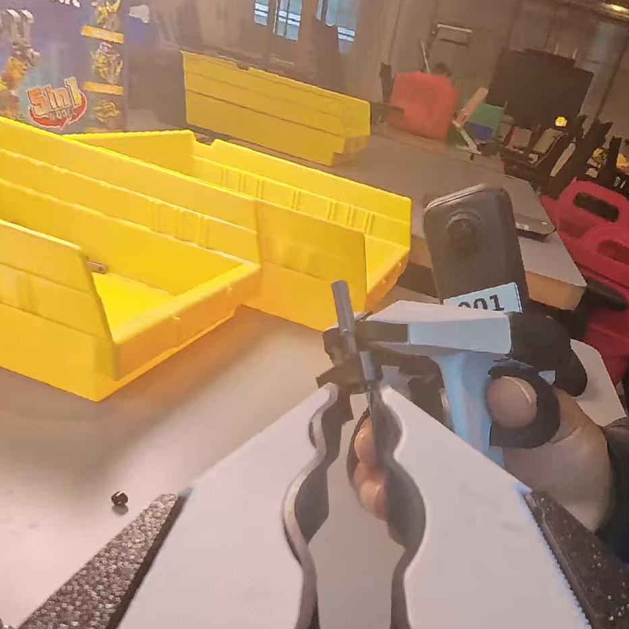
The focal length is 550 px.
Checking point (527, 330) against point (334, 128), the one with less depth is point (527, 330).
Checking point (506, 282) against point (271, 13), the one with less depth is point (506, 282).
Checking point (278, 547) against point (627, 401), the one with less depth is point (278, 547).
Point (59, 277) appears at a camera distance of 32.2 cm.
The distance of point (627, 401) from point (527, 330) is about 102.5 cm.
Point (334, 128) and point (278, 547) are 97.5 cm apart.
